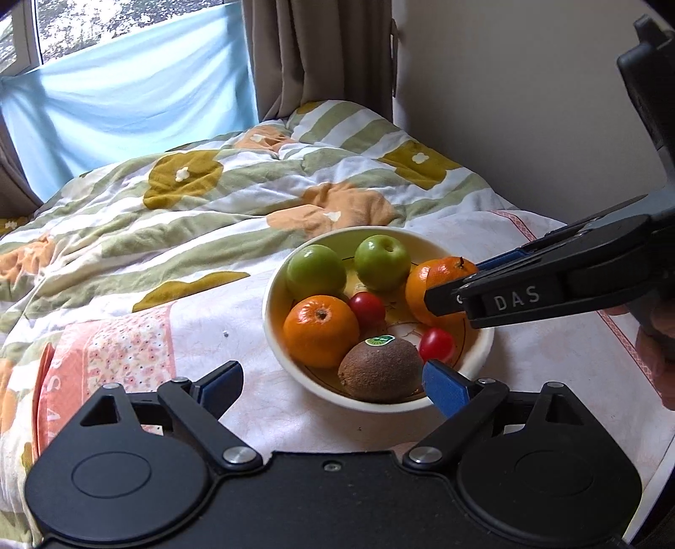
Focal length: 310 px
Am I right that pixel (x=278, y=426) is closer to the camera than pixel (x=344, y=111), or not?
A: Yes B: No
A
For my depth test, please say which of pixel (x=429, y=379) and pixel (x=413, y=421) is the farther object.
A: pixel (x=413, y=421) B: pixel (x=429, y=379)
A
what's the gap in depth from pixel (x=325, y=408) to pixel (x=355, y=122)
A: 245 mm B: 726 mm C: 422 mm D: 142 mm
B
So how far is pixel (x=344, y=111) from pixel (x=413, y=421)?
A: 1933 mm B: 1048 mm
B
Less than 300 mm from the camera: is that where pixel (x=438, y=420) is?
A: No B: Yes
B
Distance between pixel (x=438, y=420) and pixel (x=429, y=379) please
A: 195 mm B: 120 mm C: 516 mm D: 317 mm
B
